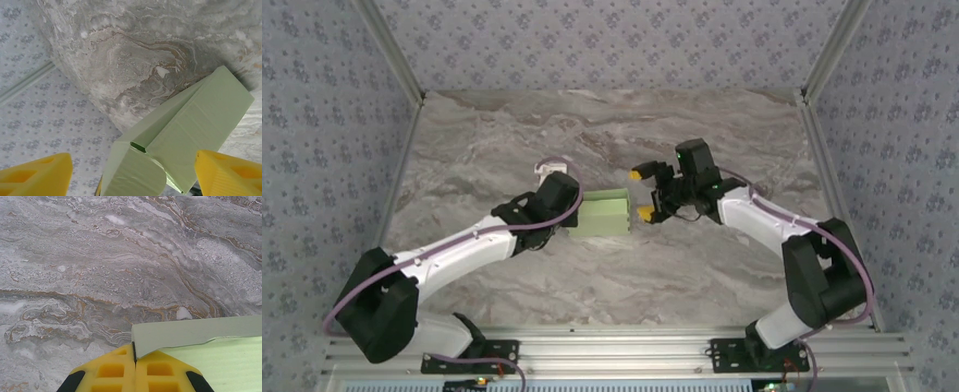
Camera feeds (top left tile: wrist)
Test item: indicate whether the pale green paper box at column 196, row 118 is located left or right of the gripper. Looks like right.
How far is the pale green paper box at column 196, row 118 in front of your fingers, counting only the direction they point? That'd be 1.5 inches.
